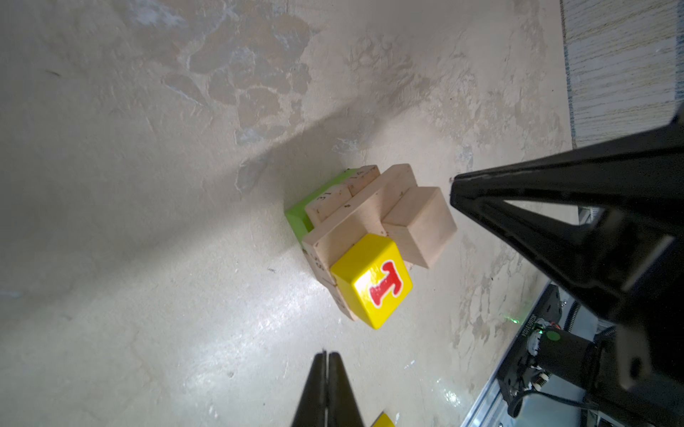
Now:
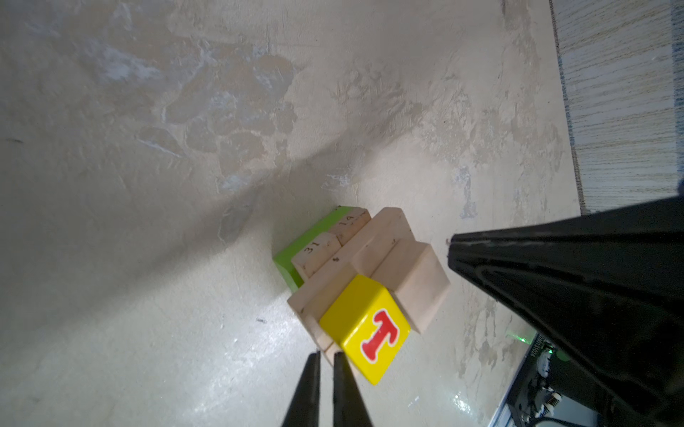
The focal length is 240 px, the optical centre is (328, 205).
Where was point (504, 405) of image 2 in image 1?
[494, 379]
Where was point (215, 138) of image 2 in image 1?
[235, 91]
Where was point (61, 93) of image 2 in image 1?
[95, 33]
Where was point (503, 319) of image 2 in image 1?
[497, 297]
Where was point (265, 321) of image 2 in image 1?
[275, 271]
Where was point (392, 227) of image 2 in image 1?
[400, 179]
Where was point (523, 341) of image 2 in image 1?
[515, 322]
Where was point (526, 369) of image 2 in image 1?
[517, 347]
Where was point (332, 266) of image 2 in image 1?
[343, 212]
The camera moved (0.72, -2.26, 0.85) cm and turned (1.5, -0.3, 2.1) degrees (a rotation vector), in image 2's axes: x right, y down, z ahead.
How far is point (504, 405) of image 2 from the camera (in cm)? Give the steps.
In image 1: (494, 379)
Lens distortion: small, but non-square pixels can throw off triangulation
Estimated depth: about 32.3 cm
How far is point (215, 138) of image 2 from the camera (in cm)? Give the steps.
In image 1: (235, 91)
Lens distortion: small, but non-square pixels can throw off triangulation
Estimated depth: about 13.8 cm
